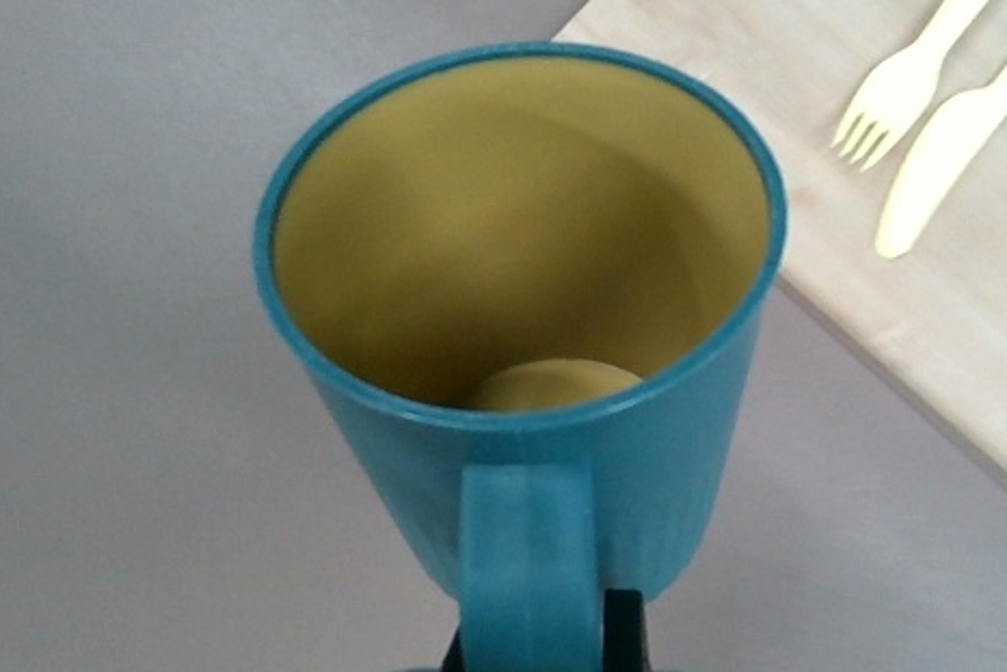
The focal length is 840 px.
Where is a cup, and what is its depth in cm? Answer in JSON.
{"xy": [521, 243], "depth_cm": 18.0}
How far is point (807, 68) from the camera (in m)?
0.34
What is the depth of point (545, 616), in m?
0.11
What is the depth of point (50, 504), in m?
0.34
